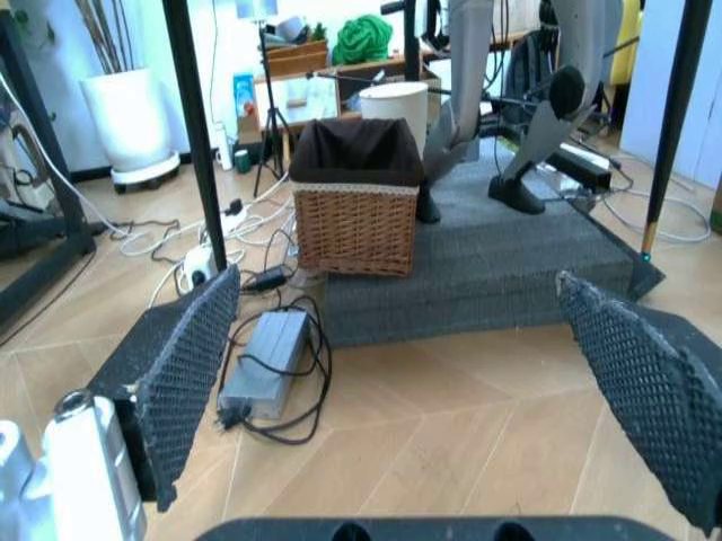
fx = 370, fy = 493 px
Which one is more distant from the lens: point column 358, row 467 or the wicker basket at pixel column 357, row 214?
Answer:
The wicker basket at pixel column 357, row 214 is further away.
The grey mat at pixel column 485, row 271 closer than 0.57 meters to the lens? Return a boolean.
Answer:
False
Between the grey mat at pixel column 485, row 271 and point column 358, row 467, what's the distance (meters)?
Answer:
Best guess: 0.49 meters.
